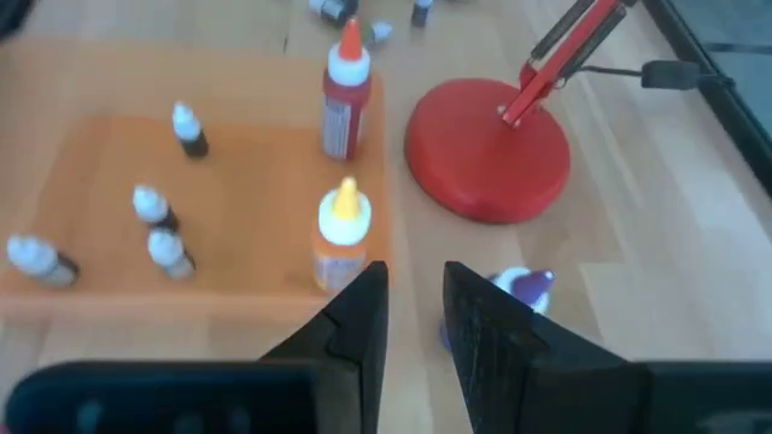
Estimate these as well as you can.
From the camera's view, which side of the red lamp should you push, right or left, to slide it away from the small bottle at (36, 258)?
Left.
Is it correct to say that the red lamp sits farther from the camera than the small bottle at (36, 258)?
Yes.
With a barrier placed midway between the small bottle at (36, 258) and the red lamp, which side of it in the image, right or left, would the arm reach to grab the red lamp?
Right.
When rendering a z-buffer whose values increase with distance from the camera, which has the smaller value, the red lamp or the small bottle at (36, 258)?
The small bottle.
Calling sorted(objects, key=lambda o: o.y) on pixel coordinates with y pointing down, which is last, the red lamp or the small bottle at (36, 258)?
The small bottle.
